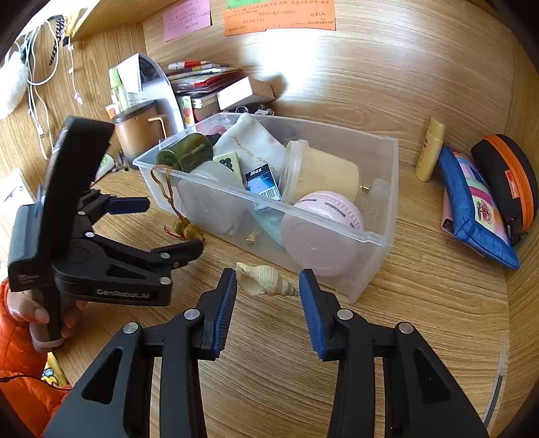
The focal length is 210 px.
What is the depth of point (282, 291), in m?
0.118
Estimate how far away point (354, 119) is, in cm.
29.6
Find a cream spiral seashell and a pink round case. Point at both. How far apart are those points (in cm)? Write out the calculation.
Cream spiral seashell: at (266, 280), depth: about 11.4 cm
Pink round case: at (320, 236), depth: about 11.9 cm
Offset in the image plane: about 4.0 cm
Depth offset = 11.9 - 11.4 = 0.5 cm
Total distance = sqrt(offset in the image plane^2 + depth offset^2) = sqrt(4.0^2 + 0.5^2) = 4.0 cm
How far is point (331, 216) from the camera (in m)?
0.124
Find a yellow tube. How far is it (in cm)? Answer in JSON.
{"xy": [430, 148], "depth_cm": 21.8}
